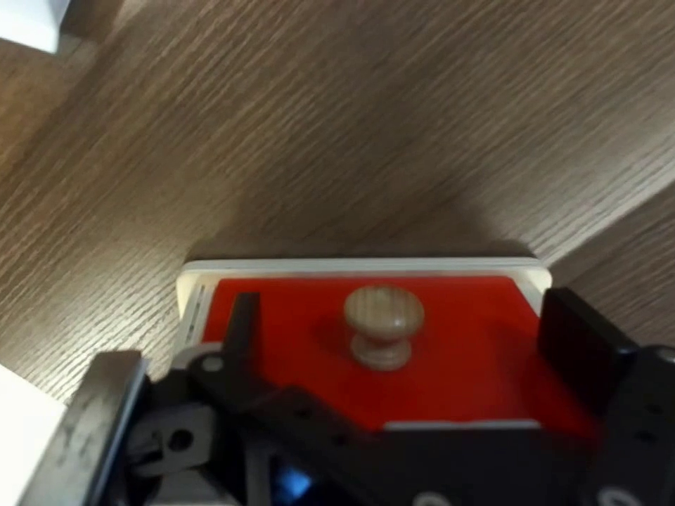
distance from camera to the drawer near 463,379?
0.154m
Tell me how far into the scene the point at 314,150 sits, measured from the camera.
0.193m
The round wooden knob near 384,315 — depth?
0.153m
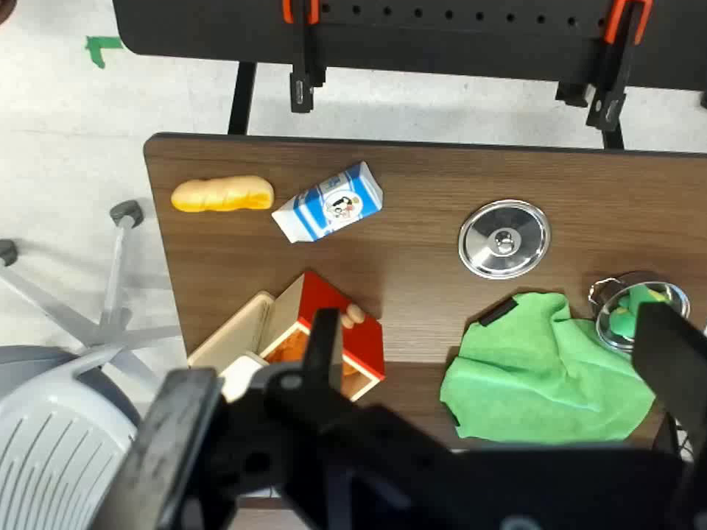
distance from camera to the wooden box near 233,337?
0.628m
Tell me how far into the scene the point at 480,26 sits, measured from the camera.
0.452m
The point at 398,397 — depth?
0.710m
